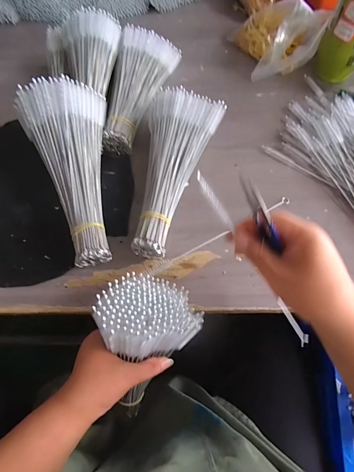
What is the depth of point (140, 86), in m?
0.48
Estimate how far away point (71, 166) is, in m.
0.37
